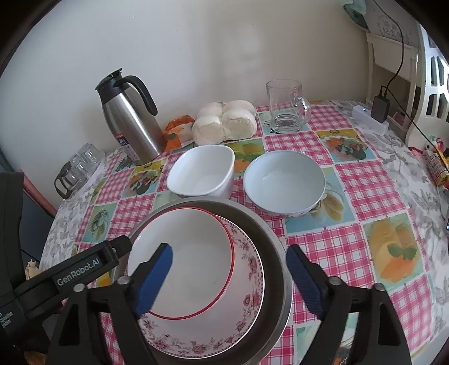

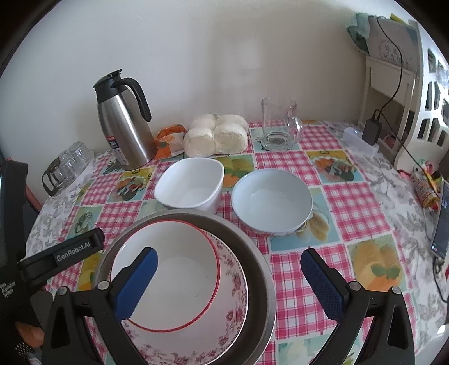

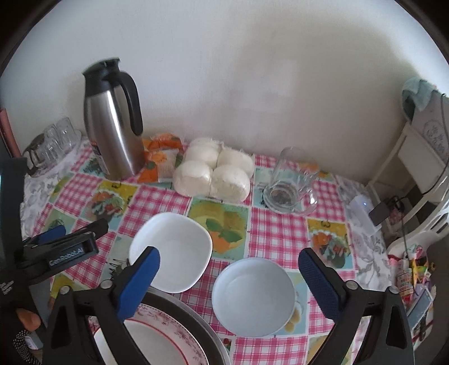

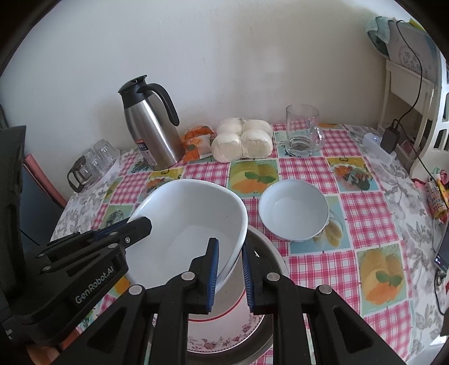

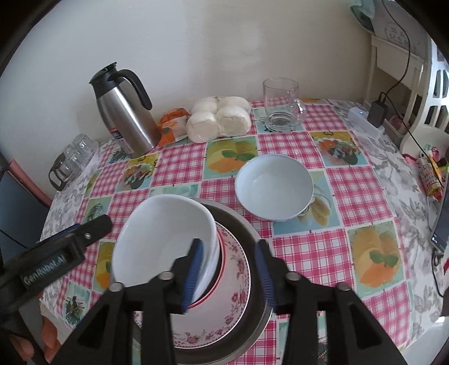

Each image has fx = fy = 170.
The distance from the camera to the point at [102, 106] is 30.0 centimeters.
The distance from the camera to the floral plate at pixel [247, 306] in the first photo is 15.3 centimeters.
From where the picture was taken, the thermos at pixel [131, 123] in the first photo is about 35.9 centimeters away.
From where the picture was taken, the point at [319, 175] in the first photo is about 21.6 centimeters away.
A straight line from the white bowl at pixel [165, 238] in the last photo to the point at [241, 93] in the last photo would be 50.6 centimeters long.
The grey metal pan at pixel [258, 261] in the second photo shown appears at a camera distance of 16.9 centimeters.
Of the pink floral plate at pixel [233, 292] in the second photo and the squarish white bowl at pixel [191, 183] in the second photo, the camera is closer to the pink floral plate.
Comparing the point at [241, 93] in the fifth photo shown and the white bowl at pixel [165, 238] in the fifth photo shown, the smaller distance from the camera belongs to the white bowl at pixel [165, 238] in the fifth photo shown.
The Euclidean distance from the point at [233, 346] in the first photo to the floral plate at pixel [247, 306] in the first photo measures 4.7 centimeters.
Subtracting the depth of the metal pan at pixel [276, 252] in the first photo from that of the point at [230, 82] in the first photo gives 29.4 centimeters.
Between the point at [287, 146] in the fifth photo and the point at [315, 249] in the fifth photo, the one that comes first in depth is the point at [315, 249] in the fifth photo.
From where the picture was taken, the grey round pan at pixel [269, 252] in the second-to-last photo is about 21.5 centimeters away.
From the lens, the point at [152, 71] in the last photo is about 40.0 centimeters away.
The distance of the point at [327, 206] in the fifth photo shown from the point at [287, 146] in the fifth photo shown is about 15.6 centimeters.
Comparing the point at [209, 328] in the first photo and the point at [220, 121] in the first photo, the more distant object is the point at [220, 121] in the first photo.
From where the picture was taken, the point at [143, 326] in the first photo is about 14.4 centimeters away.
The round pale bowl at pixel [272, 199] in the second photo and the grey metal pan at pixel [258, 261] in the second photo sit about 11.9 centimeters from each other.
